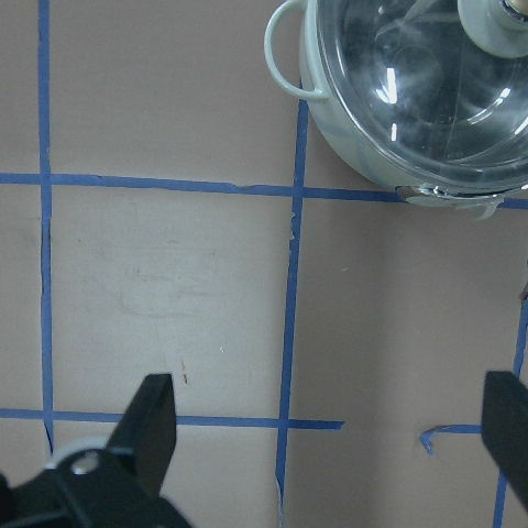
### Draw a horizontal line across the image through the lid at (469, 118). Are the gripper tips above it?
No.

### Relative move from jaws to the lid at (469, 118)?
13.5 cm right, 10.1 cm up and 31.3 cm forward in the gripper frame.

